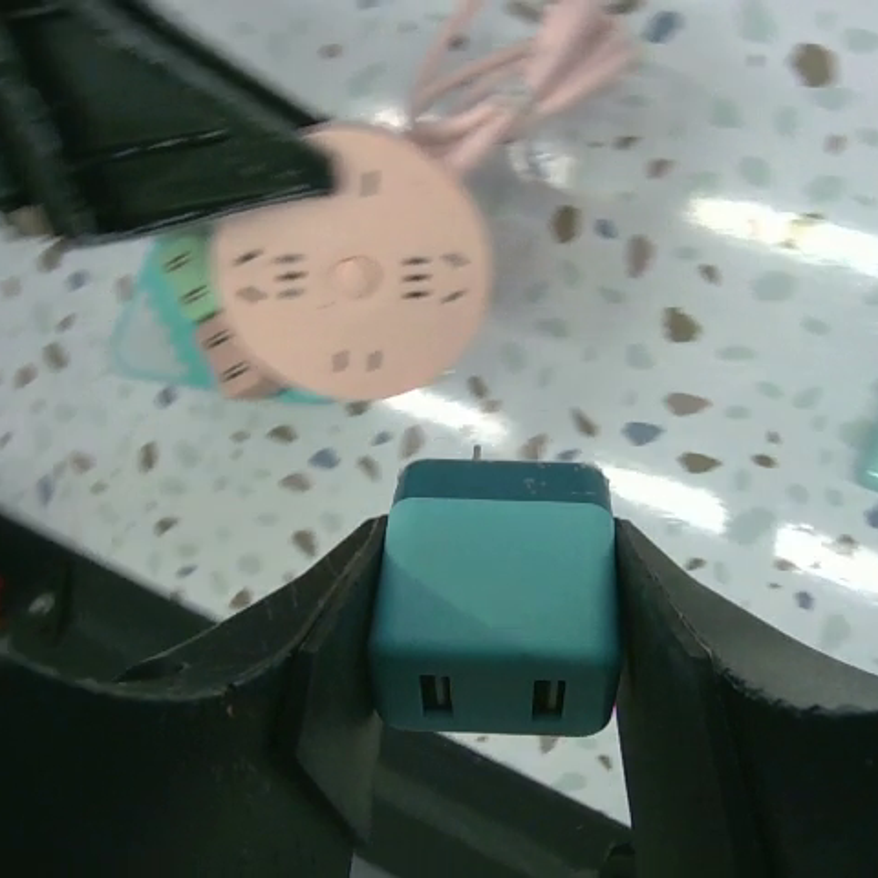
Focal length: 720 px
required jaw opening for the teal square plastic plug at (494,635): 38 millimeters
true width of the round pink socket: 100 millimeters
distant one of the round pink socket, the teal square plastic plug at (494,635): the round pink socket
